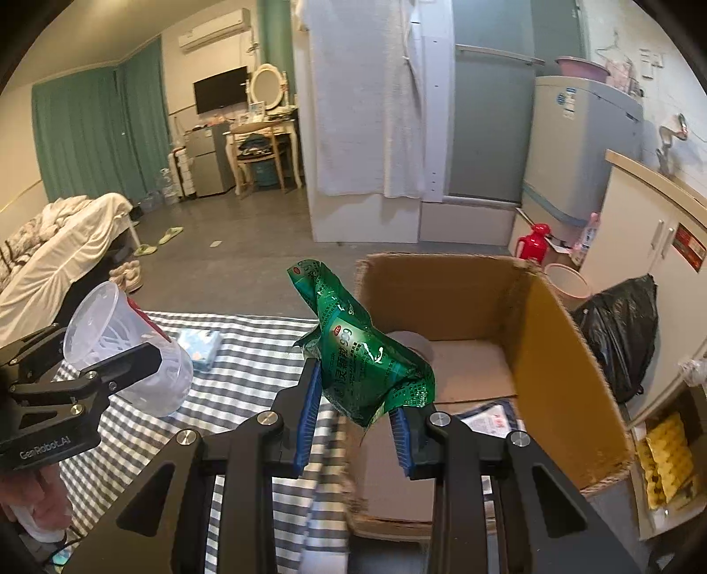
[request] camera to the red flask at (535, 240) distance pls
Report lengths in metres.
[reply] Estimated at 0.958 metres.
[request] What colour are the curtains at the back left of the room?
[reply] Teal green
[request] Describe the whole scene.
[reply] Two grippers are working over a checked cloth and a large open box, one holding a shiny packet and the other a see-through container. Behind them is a lived-in room with a bed on the left, and a wall-mounted screen, a dressing table with a mirror and a chair at the back. On the right are cabinets, a black bag and a tall appliance with a basin on top.
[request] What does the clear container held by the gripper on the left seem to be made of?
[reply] It seems to be made of clear plastic.
